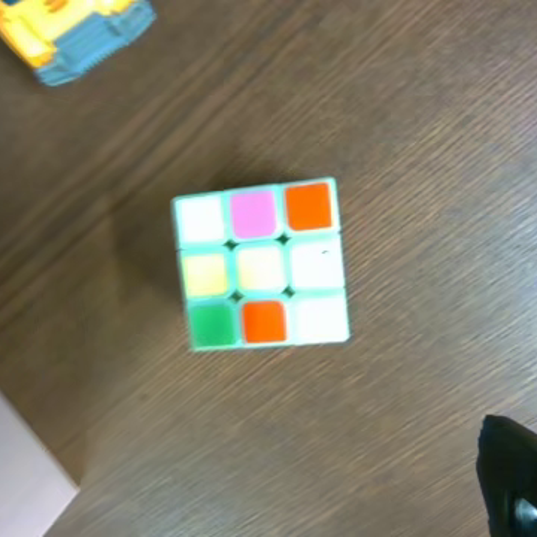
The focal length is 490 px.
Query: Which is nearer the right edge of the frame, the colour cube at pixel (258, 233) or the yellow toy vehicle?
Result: the colour cube
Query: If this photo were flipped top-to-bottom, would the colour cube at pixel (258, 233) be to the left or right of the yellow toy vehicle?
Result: right
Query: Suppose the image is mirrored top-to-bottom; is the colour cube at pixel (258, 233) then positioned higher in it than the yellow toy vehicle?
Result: yes
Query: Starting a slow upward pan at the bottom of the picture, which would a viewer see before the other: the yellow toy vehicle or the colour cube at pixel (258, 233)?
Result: the colour cube
